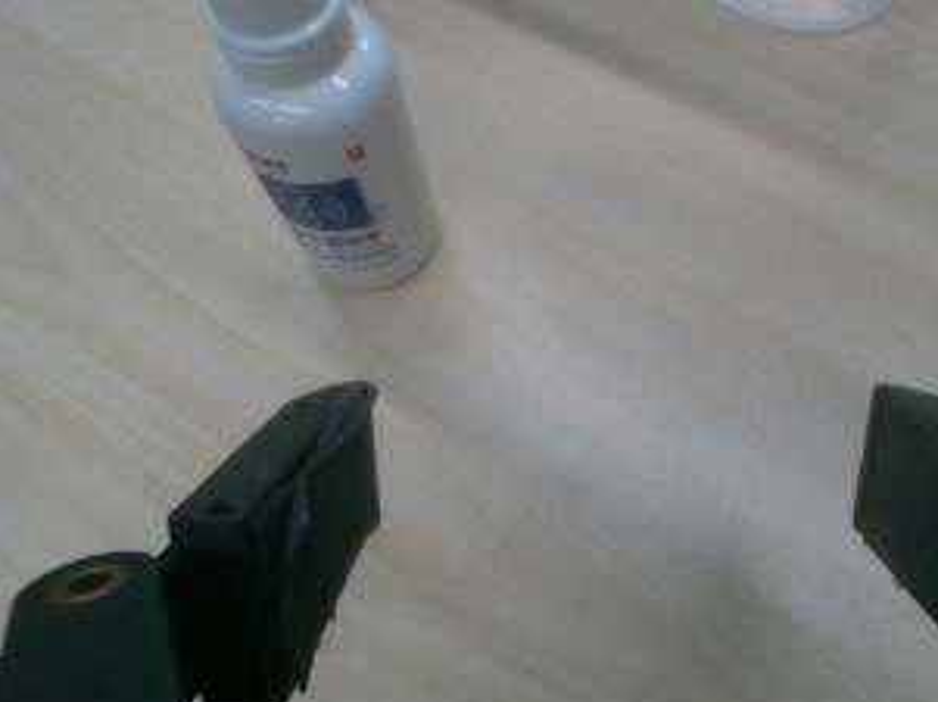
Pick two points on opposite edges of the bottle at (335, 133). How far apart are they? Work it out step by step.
Physical size ≈ 2.8 cm
Endpoints: (243, 158), (406, 115)
Apparent size = √((406 - 243)² + (158 - 115)²) = 169 px
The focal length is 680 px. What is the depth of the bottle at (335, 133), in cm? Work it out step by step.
Depth = focal length · physical size / apparent size = 680 · 2.8 / 169 = 11.3 cm
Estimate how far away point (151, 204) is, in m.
0.159
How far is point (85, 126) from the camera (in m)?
0.168
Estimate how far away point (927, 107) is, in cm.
16.9
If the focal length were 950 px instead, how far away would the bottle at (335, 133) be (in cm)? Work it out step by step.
Depth = focal length · physical size / apparent size = 950 · 2.8 / 169 = 15.7 cm
